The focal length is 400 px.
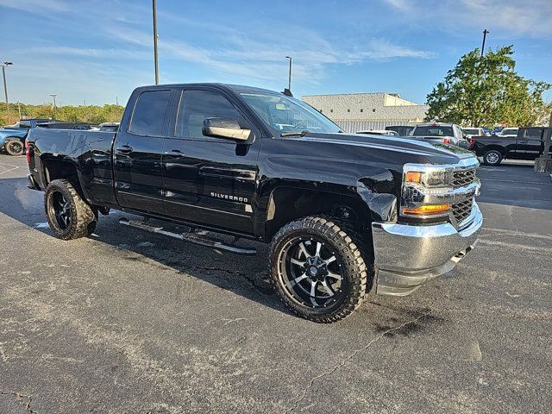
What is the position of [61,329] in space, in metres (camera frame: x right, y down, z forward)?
(-1.66, 0.94, 3.10)

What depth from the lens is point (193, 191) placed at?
3.95m

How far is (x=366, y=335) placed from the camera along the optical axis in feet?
10.0

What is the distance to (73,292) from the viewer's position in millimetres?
3766

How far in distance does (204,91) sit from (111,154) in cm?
144

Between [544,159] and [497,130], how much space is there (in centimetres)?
1458

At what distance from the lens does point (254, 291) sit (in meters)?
3.84

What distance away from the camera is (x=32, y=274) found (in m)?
4.19

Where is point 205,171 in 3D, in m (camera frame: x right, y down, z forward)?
(-0.67, -0.34, 3.79)

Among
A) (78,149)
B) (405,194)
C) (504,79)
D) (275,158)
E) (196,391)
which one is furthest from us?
(504,79)

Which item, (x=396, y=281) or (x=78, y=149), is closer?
(x=396, y=281)

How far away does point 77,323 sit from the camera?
3195 mm

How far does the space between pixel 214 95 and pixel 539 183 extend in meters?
12.3

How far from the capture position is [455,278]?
13.9 feet

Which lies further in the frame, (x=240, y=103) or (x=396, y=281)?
(x=240, y=103)

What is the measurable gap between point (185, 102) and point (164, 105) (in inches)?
12.1

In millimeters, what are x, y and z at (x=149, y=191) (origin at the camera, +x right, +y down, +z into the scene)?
(-1365, -172, 4332)

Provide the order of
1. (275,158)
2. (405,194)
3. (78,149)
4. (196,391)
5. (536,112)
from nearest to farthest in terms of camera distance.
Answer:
1. (196,391)
2. (405,194)
3. (275,158)
4. (78,149)
5. (536,112)

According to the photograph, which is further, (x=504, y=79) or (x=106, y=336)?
(x=504, y=79)

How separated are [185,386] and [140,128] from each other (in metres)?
2.97

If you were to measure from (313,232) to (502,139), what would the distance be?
18444 millimetres

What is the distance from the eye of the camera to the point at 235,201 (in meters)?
3.66

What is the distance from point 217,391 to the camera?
2.42 metres
